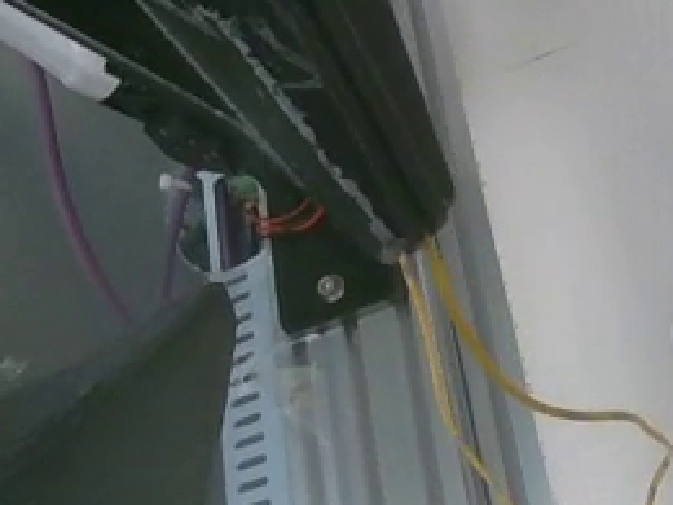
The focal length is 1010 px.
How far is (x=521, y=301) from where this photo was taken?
45.4 cm

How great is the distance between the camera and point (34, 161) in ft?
2.268

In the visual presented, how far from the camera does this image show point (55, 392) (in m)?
0.108

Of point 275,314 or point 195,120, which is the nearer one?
point 195,120

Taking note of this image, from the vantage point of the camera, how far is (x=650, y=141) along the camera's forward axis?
44.3 cm

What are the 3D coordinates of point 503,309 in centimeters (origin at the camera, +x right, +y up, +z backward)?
(7.7, -2.6, -45.9)

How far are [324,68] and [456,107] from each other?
0.402m

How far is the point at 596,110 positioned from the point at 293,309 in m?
0.179

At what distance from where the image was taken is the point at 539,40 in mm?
495

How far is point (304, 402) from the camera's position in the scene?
502mm

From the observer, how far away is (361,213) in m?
0.134

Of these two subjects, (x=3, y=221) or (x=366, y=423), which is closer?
(x=366, y=423)

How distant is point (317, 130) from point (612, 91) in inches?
14.52

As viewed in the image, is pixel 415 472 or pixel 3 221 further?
pixel 3 221

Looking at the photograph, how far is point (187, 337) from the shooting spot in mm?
131

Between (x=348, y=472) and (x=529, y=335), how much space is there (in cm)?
10.7

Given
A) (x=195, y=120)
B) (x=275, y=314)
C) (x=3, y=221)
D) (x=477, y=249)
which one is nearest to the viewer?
(x=195, y=120)

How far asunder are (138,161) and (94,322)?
101 millimetres

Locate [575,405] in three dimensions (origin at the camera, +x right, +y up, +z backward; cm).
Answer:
(10.2, -6.5, -42.5)

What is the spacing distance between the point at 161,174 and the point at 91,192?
5.9cm

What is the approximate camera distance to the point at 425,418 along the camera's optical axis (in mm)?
464

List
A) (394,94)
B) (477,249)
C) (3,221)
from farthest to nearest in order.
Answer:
(3,221) → (477,249) → (394,94)

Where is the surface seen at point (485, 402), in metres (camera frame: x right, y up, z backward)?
(0.067, -0.067, -0.449)
